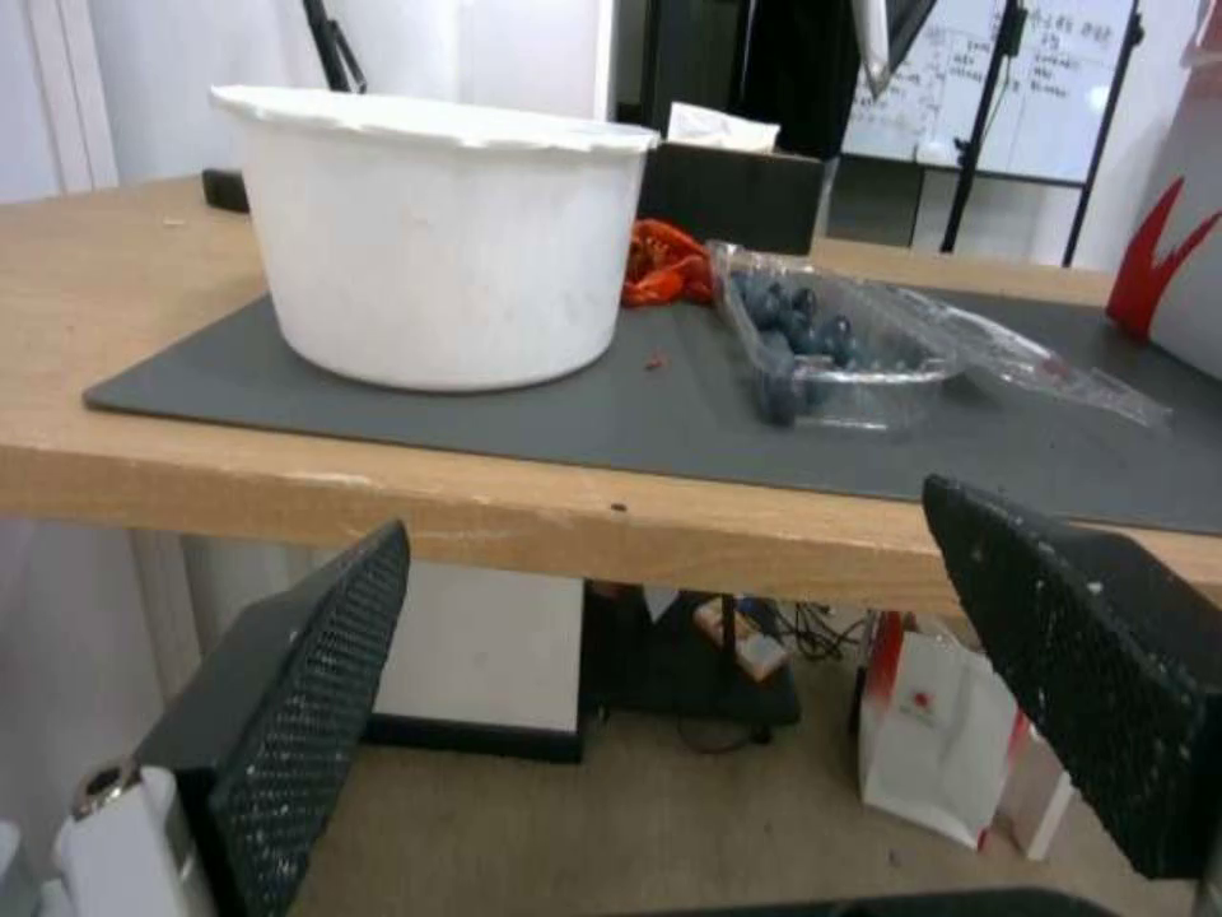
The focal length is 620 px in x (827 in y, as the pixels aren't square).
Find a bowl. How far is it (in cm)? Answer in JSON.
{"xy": [433, 236], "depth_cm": 25.5}
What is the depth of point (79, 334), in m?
0.315
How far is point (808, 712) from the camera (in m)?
1.277
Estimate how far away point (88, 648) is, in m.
0.773
